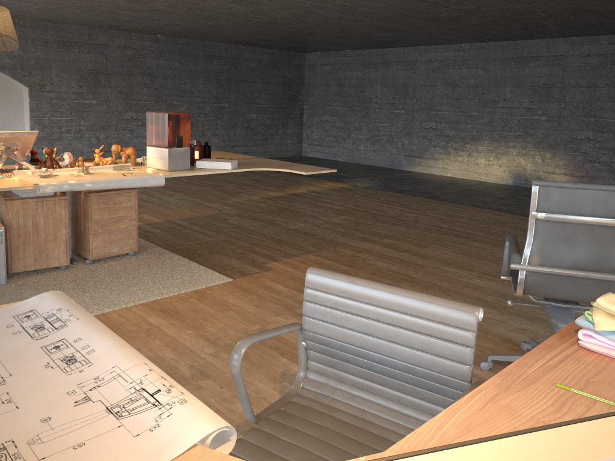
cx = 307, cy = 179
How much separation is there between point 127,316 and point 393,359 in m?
2.30

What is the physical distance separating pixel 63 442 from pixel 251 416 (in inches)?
22.2

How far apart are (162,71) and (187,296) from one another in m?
8.08

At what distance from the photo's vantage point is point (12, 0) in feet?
23.3

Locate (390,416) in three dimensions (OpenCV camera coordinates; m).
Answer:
(0.22, 0.62, 1.38)

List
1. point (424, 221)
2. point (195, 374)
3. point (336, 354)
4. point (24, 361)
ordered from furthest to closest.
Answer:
1. point (424, 221)
2. point (195, 374)
3. point (336, 354)
4. point (24, 361)

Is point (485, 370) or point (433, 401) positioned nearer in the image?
point (433, 401)

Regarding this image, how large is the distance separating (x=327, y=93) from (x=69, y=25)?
592cm

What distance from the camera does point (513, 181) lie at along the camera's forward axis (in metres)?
9.70

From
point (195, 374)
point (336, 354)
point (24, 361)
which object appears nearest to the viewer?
point (24, 361)

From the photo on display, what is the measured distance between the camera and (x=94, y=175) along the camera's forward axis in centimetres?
382

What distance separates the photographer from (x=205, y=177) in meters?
8.86

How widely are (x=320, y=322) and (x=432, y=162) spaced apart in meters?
9.83

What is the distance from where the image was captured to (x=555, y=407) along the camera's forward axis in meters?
1.05

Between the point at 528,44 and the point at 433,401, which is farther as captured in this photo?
the point at 528,44

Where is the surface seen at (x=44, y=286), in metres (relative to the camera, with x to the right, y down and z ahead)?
(-1.80, 0.73, 3.62)

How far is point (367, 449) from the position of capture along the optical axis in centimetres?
127

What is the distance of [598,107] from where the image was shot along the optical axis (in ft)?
28.2

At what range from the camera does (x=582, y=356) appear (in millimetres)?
1273

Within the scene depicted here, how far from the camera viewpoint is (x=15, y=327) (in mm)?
1322

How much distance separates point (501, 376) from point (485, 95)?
9.50 meters

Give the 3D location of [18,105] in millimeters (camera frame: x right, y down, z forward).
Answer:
(-5074, -1283, 9301)

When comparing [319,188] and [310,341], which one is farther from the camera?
[319,188]
